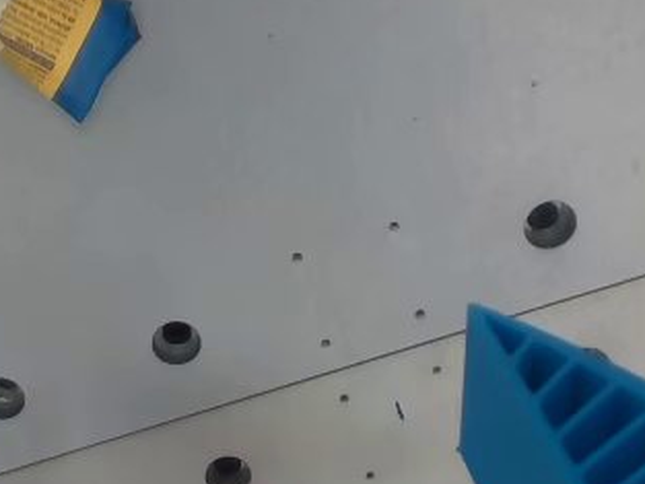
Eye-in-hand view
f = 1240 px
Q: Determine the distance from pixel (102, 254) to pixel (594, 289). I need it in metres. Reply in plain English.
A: Roughly 0.179m.
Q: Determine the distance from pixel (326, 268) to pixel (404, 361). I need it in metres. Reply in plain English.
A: Roughly 0.049m.
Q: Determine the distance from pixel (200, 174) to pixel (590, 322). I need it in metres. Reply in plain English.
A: Roughly 0.155m.
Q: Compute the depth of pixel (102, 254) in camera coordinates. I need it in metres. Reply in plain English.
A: The depth is 0.441m.
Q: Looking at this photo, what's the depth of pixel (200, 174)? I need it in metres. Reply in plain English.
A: Pixel (200, 174) sits about 0.434m away.
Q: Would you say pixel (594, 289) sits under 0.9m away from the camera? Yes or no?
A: yes
